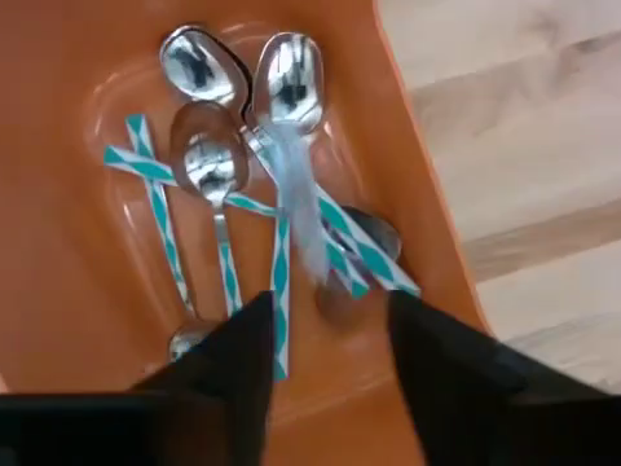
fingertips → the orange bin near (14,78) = 7.3 in
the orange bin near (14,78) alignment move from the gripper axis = 5.5 in to the left, then 2.3 in up
